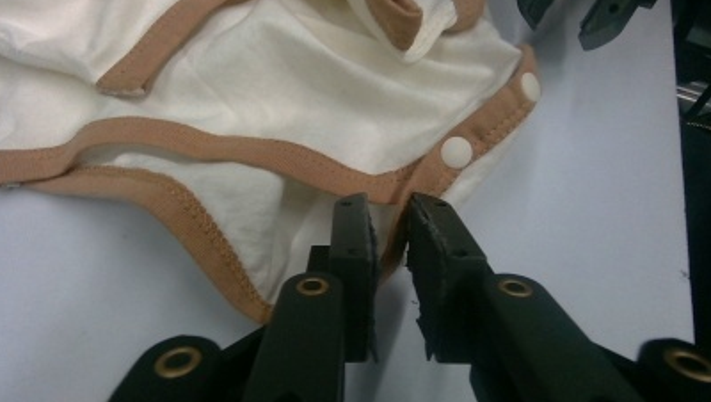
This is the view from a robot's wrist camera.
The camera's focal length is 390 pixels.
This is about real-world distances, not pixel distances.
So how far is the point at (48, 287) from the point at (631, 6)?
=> I get 20.9 centimeters.
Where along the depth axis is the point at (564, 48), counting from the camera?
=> I'd say 17.6 centimeters.
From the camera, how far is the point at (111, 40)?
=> I'd estimate 12.7 centimeters.
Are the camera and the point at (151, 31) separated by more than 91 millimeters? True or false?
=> True.
